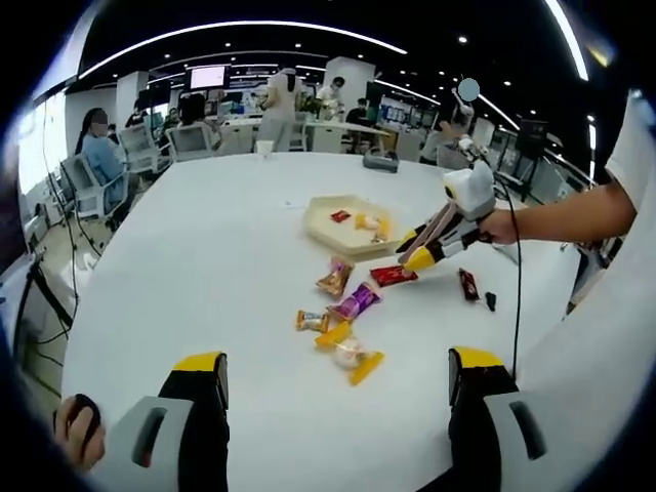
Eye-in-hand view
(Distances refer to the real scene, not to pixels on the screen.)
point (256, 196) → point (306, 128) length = 2466 mm
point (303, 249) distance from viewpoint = 396 mm
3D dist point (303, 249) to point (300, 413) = 278 mm
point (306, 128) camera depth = 2521 mm
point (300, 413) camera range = 179 mm
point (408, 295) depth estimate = 337 mm
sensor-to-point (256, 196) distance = 545 mm
